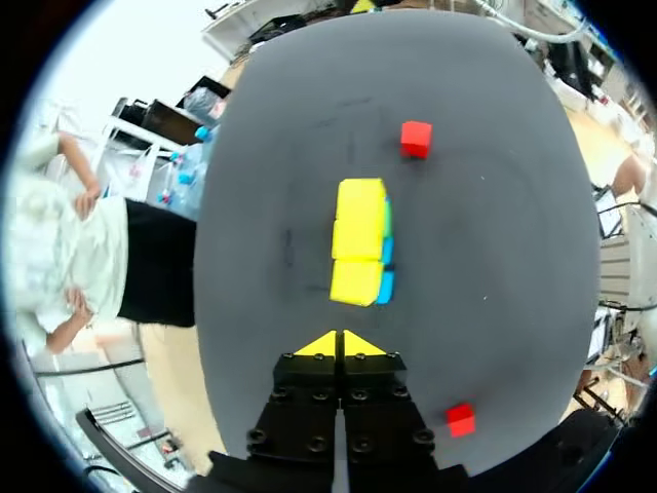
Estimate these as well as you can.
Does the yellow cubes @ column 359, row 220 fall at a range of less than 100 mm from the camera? no
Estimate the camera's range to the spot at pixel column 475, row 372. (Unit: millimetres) 188 mm
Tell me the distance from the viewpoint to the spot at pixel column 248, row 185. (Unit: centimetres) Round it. 31 cm
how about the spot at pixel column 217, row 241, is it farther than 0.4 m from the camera no
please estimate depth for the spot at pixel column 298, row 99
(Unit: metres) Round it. 0.30 m
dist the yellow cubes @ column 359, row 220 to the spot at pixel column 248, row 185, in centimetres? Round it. 23 cm
